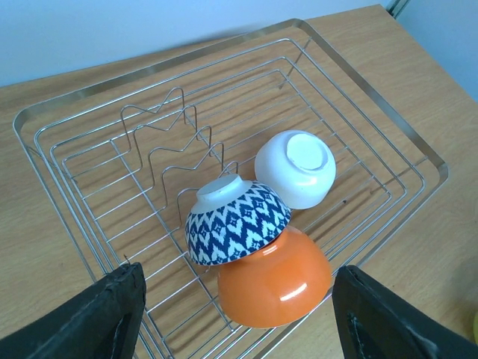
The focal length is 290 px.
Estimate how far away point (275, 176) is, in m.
0.365
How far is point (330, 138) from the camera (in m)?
0.491
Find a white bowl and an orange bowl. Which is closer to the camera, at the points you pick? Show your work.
White bowl: pixel (294, 164), depth ≈ 35.5 cm
Orange bowl: pixel (271, 287), depth ≈ 24.6 cm
Depths: 24.6 < 35.5
Answer: orange bowl
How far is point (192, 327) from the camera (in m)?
0.327
